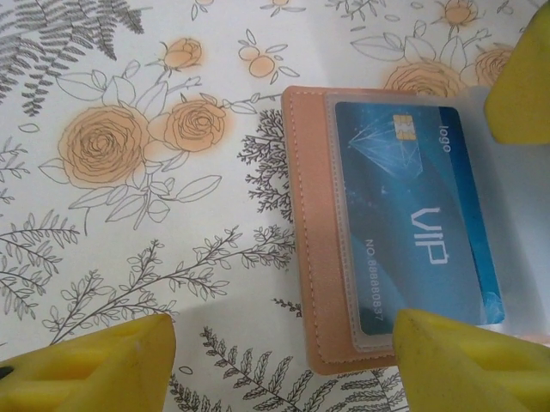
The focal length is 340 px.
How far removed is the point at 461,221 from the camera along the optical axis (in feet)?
0.409

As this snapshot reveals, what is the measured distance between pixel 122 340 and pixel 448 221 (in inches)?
4.44

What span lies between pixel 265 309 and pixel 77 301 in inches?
2.88

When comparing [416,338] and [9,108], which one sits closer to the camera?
[416,338]

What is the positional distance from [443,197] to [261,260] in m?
0.074

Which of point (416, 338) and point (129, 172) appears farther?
point (129, 172)

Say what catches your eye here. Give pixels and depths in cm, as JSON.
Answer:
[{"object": "card holder", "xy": [314, 215], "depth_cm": 12.1}]

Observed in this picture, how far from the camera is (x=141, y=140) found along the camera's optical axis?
0.486ft

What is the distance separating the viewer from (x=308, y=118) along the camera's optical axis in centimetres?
12.9

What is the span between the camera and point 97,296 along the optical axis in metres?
0.129

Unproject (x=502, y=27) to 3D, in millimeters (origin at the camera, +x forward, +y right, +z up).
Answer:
(165, 112, 90)

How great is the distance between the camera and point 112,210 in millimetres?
139

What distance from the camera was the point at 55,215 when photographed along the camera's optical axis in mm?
138

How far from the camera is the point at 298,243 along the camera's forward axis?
12.0 cm

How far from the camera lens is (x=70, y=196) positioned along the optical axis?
5.55 inches

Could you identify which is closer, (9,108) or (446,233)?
(446,233)

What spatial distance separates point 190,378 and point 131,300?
0.037 metres

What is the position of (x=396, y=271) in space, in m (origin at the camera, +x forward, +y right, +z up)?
(0.117, 0.042, -0.023)
